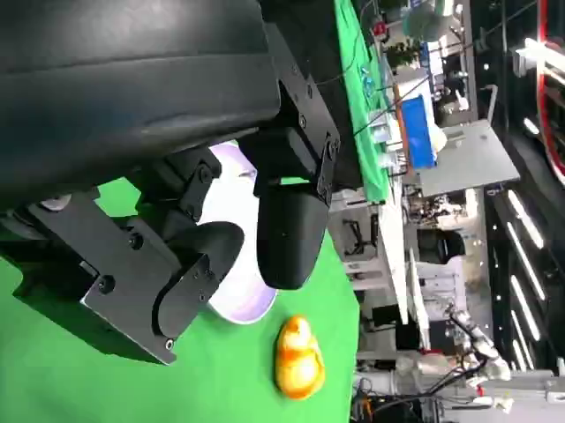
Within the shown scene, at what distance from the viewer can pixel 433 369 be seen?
225.0 centimetres

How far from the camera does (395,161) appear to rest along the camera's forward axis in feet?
3.783

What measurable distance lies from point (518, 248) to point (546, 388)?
337.3cm

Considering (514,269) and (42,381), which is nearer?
(42,381)

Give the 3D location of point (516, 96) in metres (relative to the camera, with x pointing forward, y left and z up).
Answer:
(5.318, -3.539, 1.812)

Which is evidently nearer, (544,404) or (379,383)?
(544,404)

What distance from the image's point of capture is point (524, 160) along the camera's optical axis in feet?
16.753

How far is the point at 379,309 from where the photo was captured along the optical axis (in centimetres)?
335.1

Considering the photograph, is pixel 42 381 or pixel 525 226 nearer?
pixel 42 381

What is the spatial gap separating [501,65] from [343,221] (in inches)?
150.96

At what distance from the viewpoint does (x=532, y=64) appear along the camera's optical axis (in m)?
5.156

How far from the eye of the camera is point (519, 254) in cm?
461.8

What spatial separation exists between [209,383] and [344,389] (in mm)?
437

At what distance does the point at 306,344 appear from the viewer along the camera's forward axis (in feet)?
1.465

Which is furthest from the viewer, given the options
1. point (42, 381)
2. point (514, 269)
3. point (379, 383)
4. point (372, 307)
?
point (514, 269)

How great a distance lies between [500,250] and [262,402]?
526.8 centimetres

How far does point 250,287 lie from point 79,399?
217 mm

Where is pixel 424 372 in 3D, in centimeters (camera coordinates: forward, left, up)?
(226.6, -90.0, -105.4)

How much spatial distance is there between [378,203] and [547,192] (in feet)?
15.954

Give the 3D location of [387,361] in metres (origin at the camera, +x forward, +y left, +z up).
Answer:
(2.743, -0.792, -1.188)

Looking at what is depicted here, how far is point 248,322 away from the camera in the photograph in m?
0.358

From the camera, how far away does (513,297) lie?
451.0 cm

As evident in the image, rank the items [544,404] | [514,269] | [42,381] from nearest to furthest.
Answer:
[42,381]
[544,404]
[514,269]
